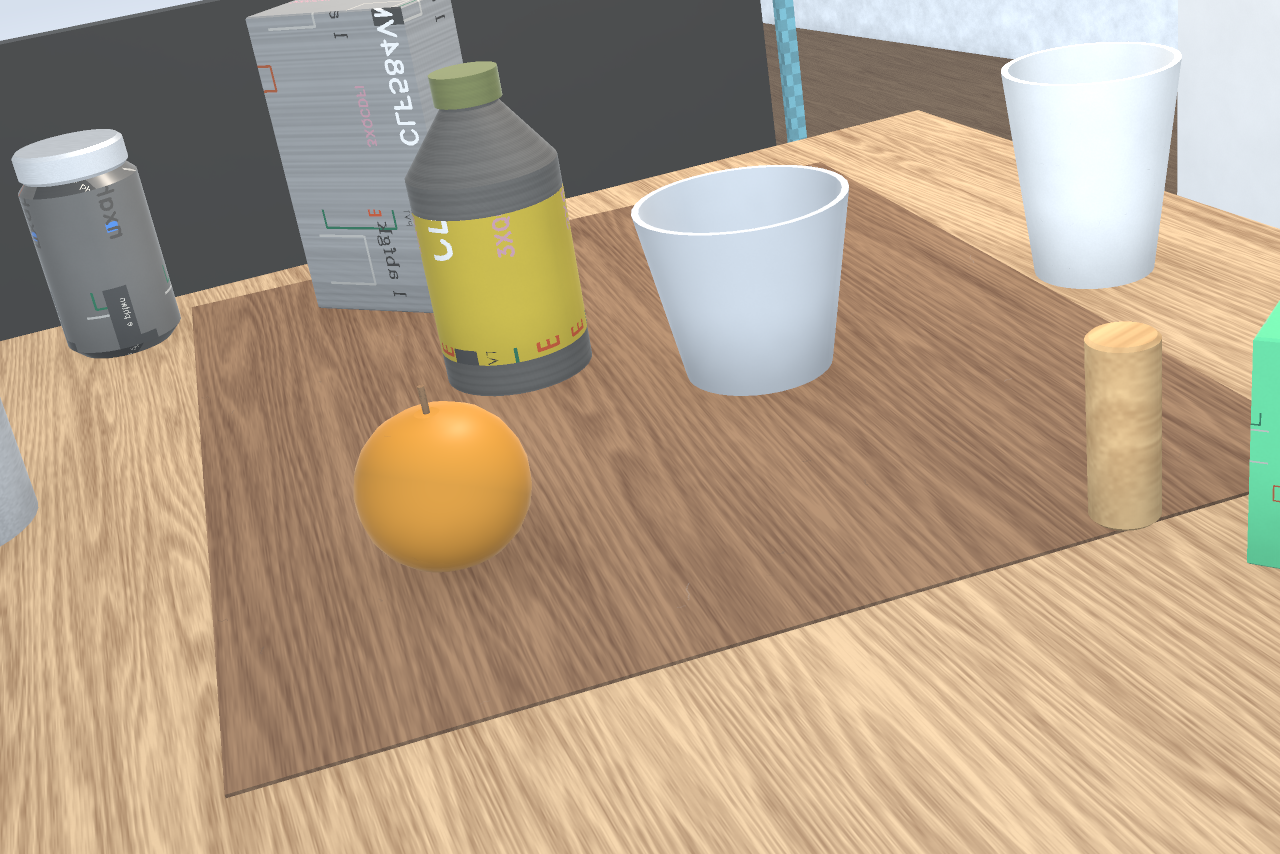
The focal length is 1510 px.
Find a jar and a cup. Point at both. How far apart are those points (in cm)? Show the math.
Jar: pixel (96, 243), depth ≈ 76.9 cm
Cup: pixel (1093, 156), depth ≈ 65.4 cm
Offset in the image plane ≈ 47.5 cm
Depth offset = 76.9 − 65.4 = 11.5 cm
Total distance = √(offset in the image plane² + depth offset²) = √(47.5² + 11.5²) = 48.9 cm
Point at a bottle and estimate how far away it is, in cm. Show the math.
Position in the image: (495, 241)
Opposite edges: (460, 64), (526, 392)
Apparent size = √((526 − 460)² + (392 − 64)²) = 335 px
True size ≈ 14.4 cm
Depth = focal length × true size ÷ apparent size = 1510 × 14.4 ÷ 335 = 64.9 cm
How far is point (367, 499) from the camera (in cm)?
51.3
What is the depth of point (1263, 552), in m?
0.46
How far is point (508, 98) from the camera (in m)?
1.18
